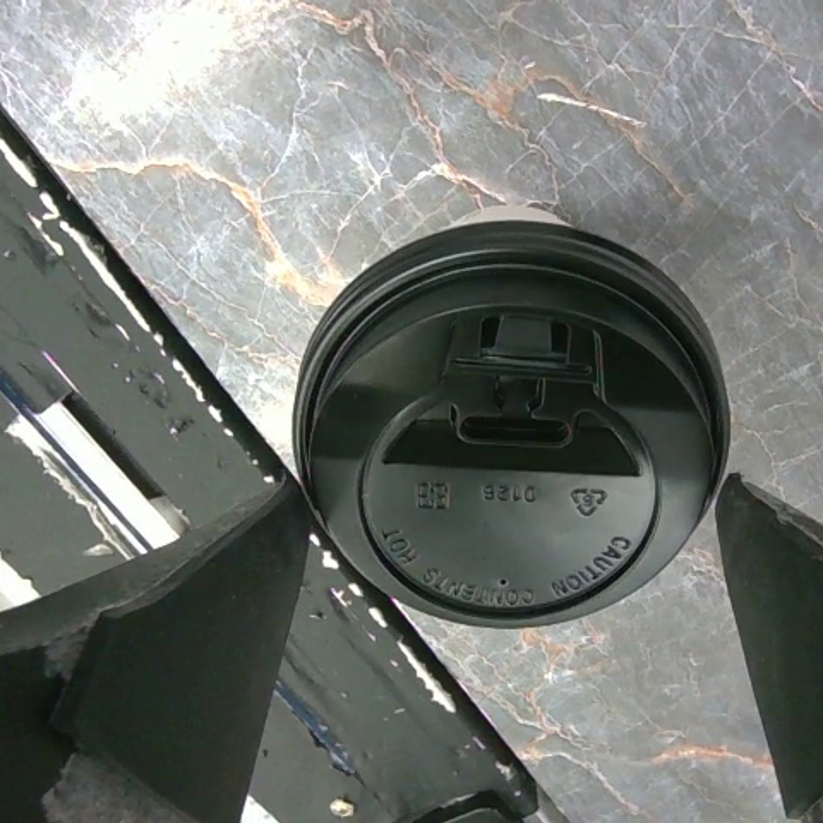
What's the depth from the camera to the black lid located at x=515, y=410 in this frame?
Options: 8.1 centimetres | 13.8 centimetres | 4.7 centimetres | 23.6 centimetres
13.8 centimetres
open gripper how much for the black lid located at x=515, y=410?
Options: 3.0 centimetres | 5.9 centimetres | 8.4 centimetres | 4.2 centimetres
8.4 centimetres
